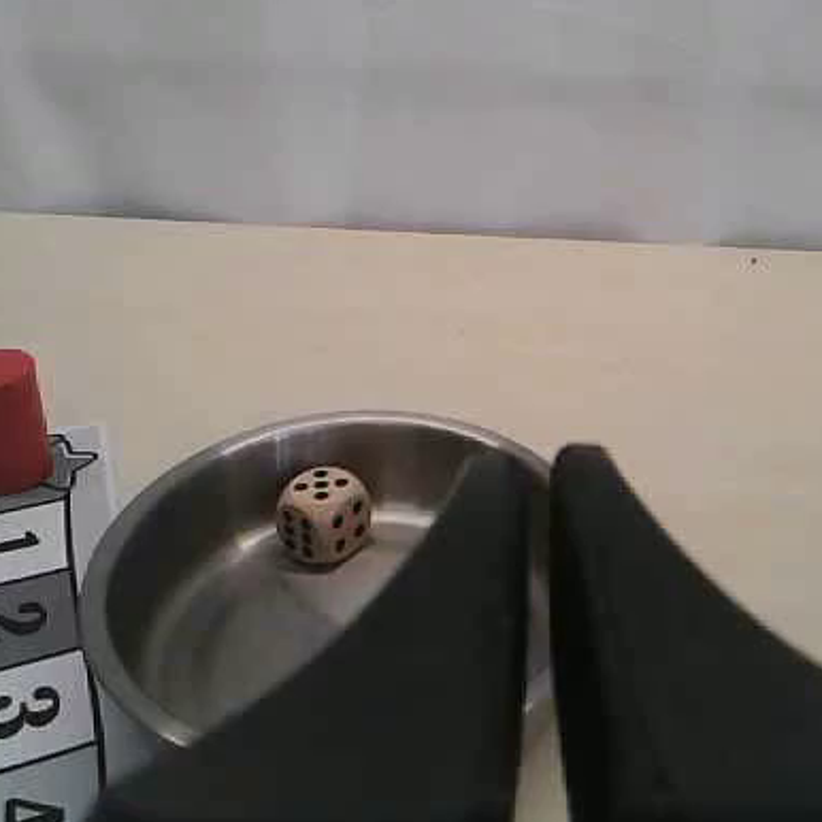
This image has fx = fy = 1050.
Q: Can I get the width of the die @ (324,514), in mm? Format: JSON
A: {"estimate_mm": 41}
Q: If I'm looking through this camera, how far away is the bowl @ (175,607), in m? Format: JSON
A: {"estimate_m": 0.39}
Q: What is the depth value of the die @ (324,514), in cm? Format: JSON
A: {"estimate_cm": 42}
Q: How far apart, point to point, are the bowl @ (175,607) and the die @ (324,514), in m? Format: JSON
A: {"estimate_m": 0.06}
